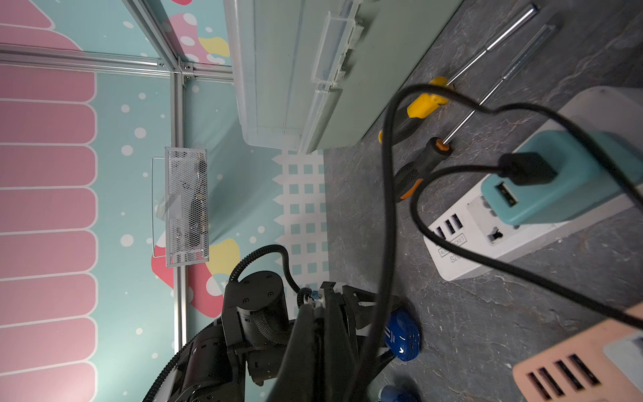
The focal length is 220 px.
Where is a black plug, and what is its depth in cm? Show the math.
Pixel: (525, 168)
Opposite edges: (526, 152), (528, 185)
Span in pixels = √((528 - 526)² + (185 - 152)²) = 33 px
Real span ≈ 1.3 cm
Depth = focal length × real span / span in pixels = 220 × 1.3 / 33 = 8.7 cm
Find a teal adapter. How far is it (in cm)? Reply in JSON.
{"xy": [507, 196], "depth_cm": 11.4}
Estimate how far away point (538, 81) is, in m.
0.159
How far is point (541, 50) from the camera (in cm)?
15.7
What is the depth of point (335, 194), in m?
0.597
